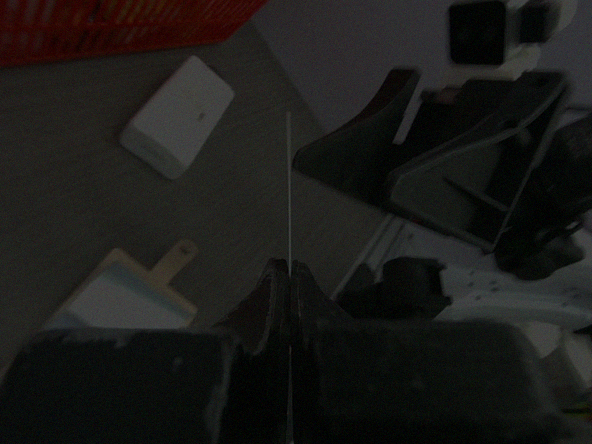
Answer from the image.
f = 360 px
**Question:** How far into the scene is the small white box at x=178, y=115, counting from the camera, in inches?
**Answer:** 16.0

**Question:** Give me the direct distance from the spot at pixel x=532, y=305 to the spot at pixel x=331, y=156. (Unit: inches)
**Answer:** 14.5

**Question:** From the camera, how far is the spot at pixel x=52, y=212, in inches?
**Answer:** 12.7

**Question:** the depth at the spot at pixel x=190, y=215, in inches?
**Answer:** 16.6

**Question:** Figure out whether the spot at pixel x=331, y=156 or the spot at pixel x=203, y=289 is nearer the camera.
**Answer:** spot at pixel x=331, y=156

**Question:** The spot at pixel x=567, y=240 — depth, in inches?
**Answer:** 11.9

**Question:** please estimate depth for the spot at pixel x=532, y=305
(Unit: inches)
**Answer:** 17.1

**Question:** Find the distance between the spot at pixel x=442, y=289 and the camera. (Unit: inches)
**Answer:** 17.3

